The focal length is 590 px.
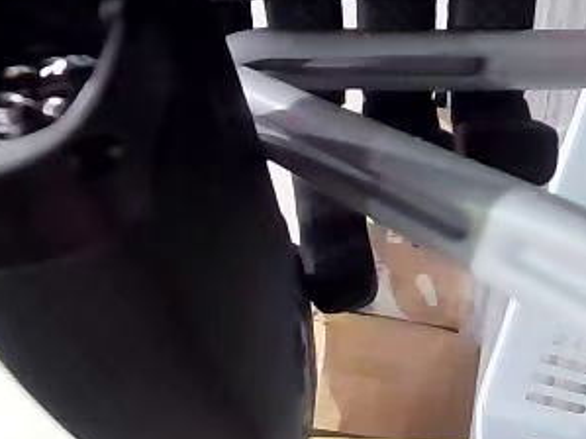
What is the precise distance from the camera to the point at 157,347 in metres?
0.07

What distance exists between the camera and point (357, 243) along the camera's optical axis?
11.6 centimetres

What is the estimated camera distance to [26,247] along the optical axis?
0.185 feet

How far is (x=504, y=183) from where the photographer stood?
0.08 meters

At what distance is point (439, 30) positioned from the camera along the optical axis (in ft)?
0.35

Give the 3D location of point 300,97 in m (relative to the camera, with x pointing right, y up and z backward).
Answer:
(0.001, 0.020, -0.094)

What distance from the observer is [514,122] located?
5.24 inches

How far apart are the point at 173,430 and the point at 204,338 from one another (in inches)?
0.72

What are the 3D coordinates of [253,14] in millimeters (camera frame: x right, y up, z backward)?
(-7, 36, -103)

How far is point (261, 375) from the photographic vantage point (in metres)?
0.09

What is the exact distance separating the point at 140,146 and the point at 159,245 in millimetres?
11

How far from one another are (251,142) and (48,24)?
2.7cm

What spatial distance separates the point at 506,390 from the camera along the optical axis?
1.104ft

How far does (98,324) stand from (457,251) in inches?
1.75

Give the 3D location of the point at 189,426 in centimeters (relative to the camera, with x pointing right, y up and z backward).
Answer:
(-1.4, -2.7, -8.5)

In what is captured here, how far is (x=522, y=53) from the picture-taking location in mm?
105
